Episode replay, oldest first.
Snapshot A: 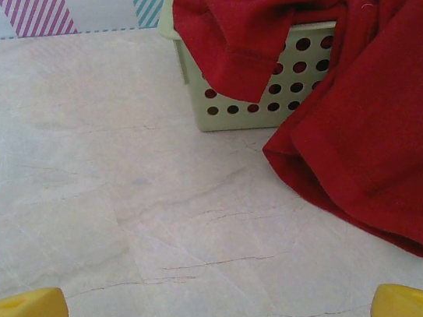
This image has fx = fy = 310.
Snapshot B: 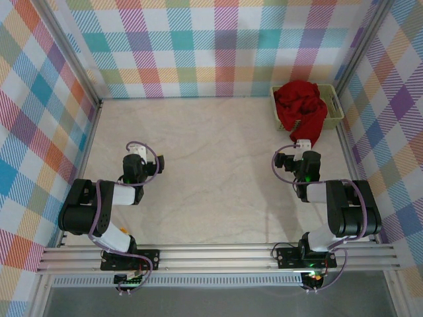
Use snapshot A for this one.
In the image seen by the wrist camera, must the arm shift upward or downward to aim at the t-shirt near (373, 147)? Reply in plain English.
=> Up, as the camera sees it.
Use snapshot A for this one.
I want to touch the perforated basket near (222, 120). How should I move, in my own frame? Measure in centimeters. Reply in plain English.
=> You'd move 0.4 cm to the right, 1.5 cm up and 16.4 cm forward.
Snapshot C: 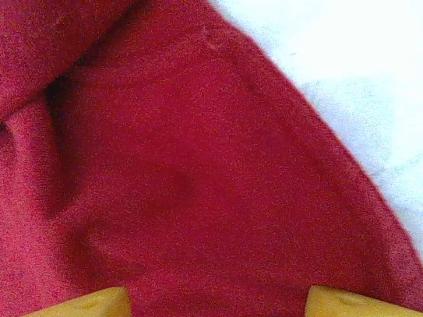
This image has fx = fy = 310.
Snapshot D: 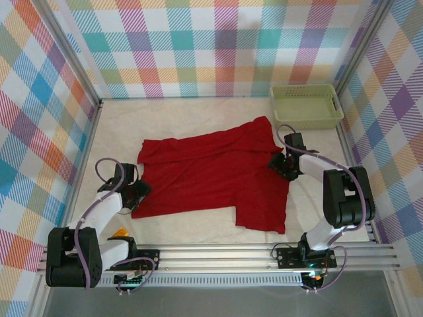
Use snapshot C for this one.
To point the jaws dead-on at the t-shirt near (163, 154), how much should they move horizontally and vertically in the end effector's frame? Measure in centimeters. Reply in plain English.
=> I'd say 1.8 cm to the left and 3.8 cm up.
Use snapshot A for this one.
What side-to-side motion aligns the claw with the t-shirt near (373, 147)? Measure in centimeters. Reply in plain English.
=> 8.5 cm to the right or so.
